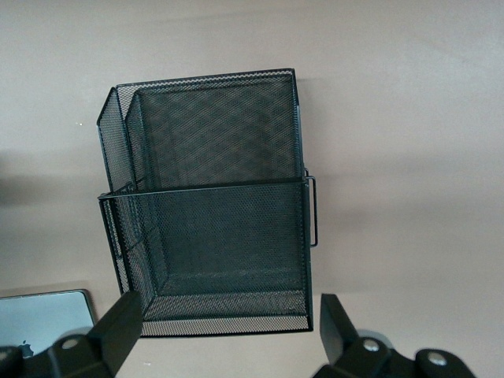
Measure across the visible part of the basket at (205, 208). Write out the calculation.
True span ≈ 25.2 cm
Edges: (101, 210), (309, 199)
Span in pixels = sqrt((309 - 101)^2 + (210 - 199)^2) = 208 px
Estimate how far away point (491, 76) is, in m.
0.450
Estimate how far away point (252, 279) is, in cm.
53.0
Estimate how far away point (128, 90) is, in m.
0.444
